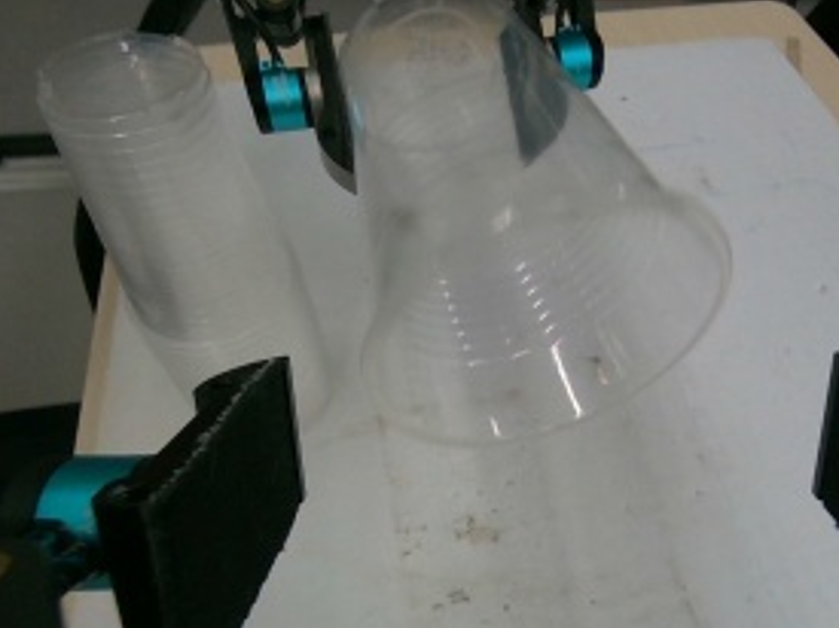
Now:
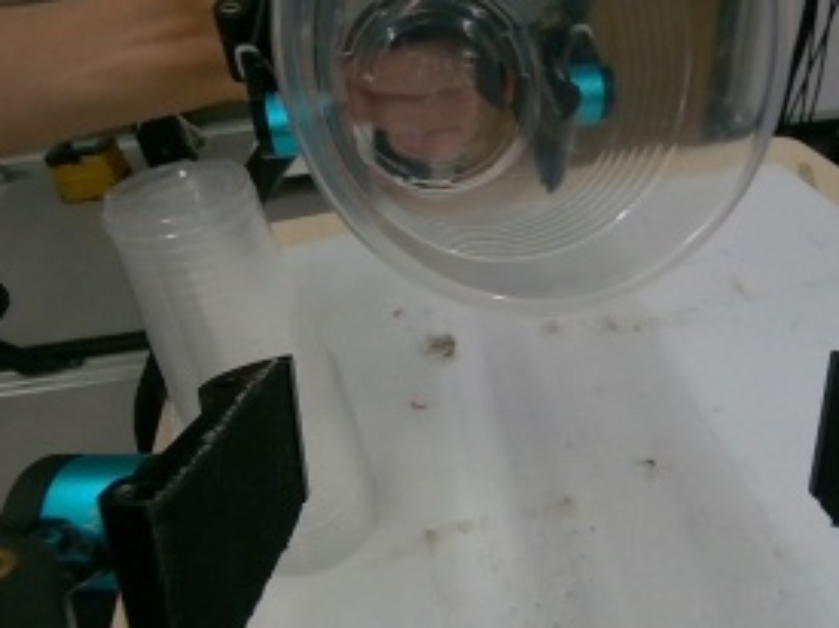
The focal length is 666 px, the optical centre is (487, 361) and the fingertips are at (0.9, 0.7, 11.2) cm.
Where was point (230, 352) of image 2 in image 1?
[183, 251]
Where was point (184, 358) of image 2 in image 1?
[135, 257]
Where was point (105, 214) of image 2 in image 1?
[39, 96]
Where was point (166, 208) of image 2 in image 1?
[109, 95]
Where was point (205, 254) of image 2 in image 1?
[158, 155]
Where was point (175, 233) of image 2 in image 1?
[124, 132]
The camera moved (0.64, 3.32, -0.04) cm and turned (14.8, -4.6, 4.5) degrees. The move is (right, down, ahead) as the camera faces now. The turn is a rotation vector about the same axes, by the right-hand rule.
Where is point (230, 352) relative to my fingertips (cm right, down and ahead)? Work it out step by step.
Same point in image 1: (183, 251)
Lens distortion: small
Corrected for the turn = (183, 251) rotated by (-14.8, 4.6, -4.5) degrees = (246, 446)
Shift in y = 446 - 352 = 94 px
Pixels from centre = 446 - 361 = 85 px
Depth = (focal length × move down - pixels from centre × move ahead) / shift = (666 × 3.32 - 85 × (-0.04)) / 94 = (2211.12 - (-3.4)) / 94 = 2214.52 / 94 = 23.6 cm
Right of the camera = (x - centre x) × depth / focal length = (230 - 487) × 23.6 / 666 = -9.1 cm
Down from the camera = (y - centre y) × depth / focal length = (352 - 361) × 23.6 / 666 = -0.3 cm
Offset = (right, down, depth) - fingertips = (-9.1, -0.3, 23.6) - (0.9, 0.7, 11.2) = (-10.0, -1.0, 12.4) cm
Between the fingers? no
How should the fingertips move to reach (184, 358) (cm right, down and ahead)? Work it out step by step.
Same point in image 1: (135, 257)
Lens distortion: small
Corrected for the turn = (135, 257) rotated by (-14.8, 4.6, -4.5) degrees = (201, 456)
Shift in y = 456 - 358 = 98 px
Pixels from centre = 456 - 361 = 95 px
Depth = (focal length × move down - pixels from centre × move ahead) / shift = (666 × 3.32 - 95 × (-0.04)) / 98 = (2211.12 - (-3.8)) / 98 = 2214.92 / 98 = 22.6 cm
Right of the camera = (x - centre x) × depth / focal length = (184 - 487) × 22.6 / 666 = -10.3 cm
Down from the camera = (y - centre y) × depth / focal length = (358 - 361) × 22.6 / 666 = -0.1 cm
Offset = (right, down, depth) - fingertips = (-10.3, -0.1, 22.6) - (0.9, 0.7, 11.2) = (-11.2, -0.8, 11.4) cm
Between the fingers? no
